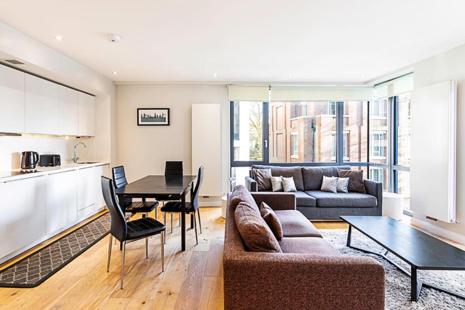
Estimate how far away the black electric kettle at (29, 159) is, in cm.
334.4
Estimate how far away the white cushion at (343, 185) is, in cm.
453.9
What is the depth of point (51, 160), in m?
3.916
